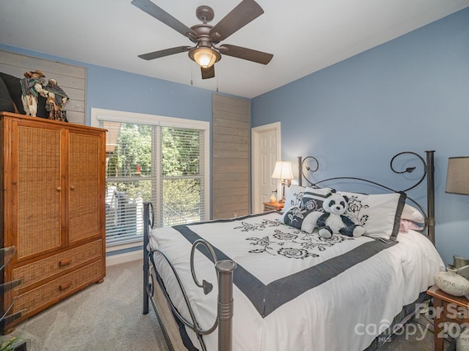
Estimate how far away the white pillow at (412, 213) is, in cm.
200.2
